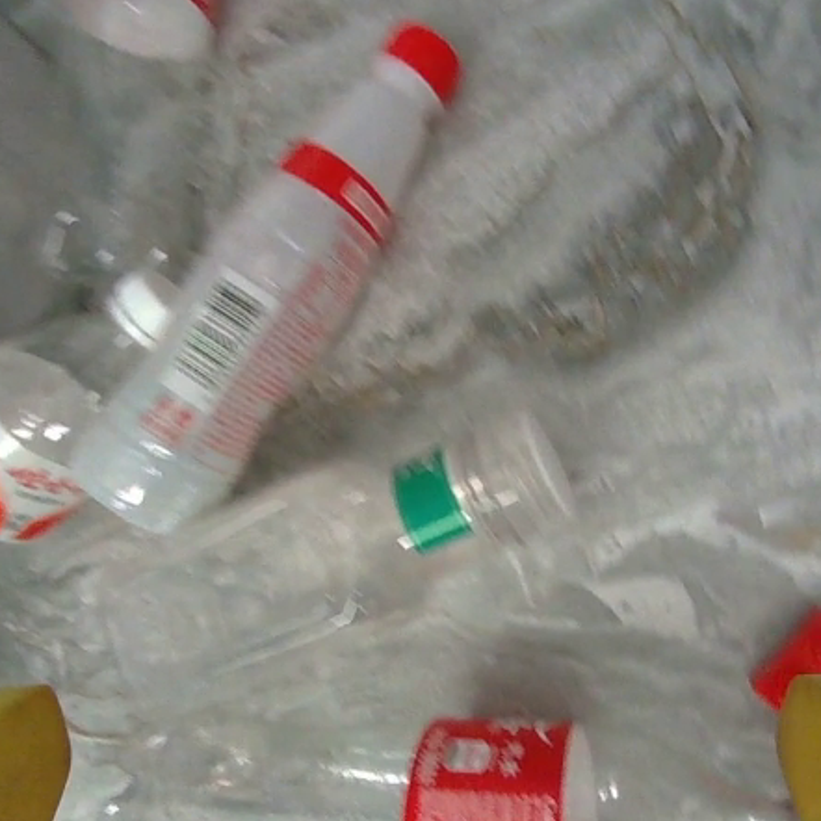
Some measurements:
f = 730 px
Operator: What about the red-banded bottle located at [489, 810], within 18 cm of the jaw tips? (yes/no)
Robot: Yes.
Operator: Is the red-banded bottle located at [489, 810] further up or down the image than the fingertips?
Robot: Down.
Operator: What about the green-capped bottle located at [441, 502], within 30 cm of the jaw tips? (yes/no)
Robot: Yes.
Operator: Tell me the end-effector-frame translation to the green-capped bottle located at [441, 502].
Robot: 0.7 cm to the right, 3.7 cm down and 12.0 cm forward.
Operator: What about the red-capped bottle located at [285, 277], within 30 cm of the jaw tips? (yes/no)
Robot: Yes.
